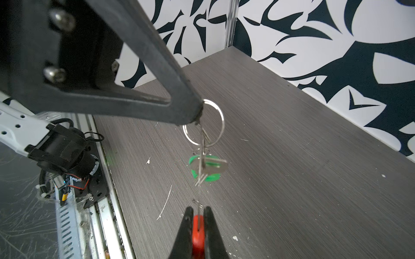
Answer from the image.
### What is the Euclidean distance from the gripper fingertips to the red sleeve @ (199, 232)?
About 2 centimetres.

